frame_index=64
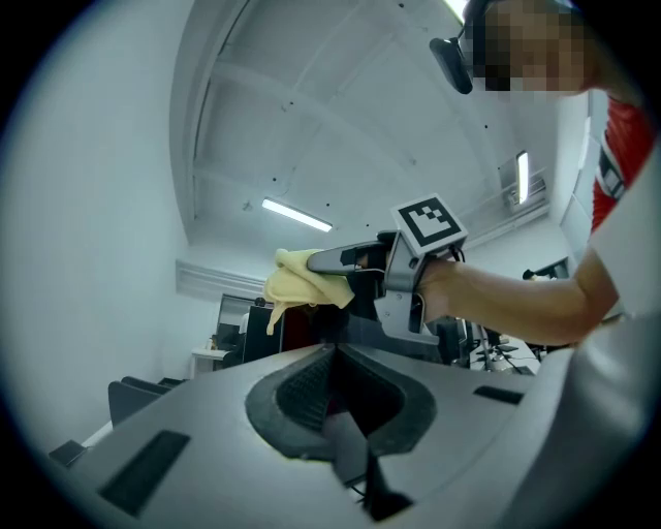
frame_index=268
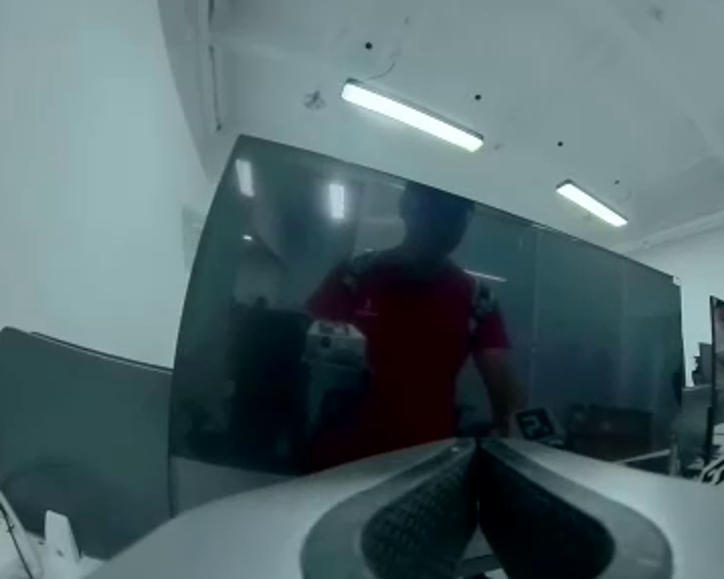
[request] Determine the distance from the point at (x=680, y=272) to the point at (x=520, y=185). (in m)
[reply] about 2.40 meters
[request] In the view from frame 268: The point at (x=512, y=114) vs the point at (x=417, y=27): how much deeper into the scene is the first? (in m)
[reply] about 0.47 meters
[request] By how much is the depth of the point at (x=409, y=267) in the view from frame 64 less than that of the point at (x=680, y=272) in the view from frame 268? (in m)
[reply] 2.25 meters
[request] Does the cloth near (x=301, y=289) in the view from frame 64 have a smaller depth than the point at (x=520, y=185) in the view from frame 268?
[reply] yes
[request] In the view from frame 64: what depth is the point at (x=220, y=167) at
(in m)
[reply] about 2.04 meters
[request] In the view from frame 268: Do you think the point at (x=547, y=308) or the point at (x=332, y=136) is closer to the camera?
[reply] the point at (x=547, y=308)
